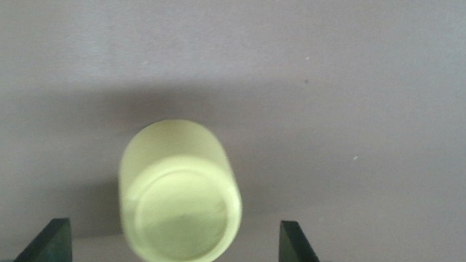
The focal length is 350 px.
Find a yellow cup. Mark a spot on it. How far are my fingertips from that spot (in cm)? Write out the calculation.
Where the fingertips would meet: at (179, 229), depth ≈ 16.4 cm
Yellow cup: at (178, 190), depth ≈ 16.5 cm
Forward = object depth − fingertip depth = 16.5 − 16.4 = 0.1 cm
Right of the fingertips ≈ 0.0 cm
Down from the fingertips ≈ -1.8 cm
Distance = √(forward² + right² + down²) = √(0.1² + 0.0² + (-1.8)²) = 1.8 cm
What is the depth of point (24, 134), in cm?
23.5
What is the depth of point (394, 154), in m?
0.268
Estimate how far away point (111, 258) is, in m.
0.246
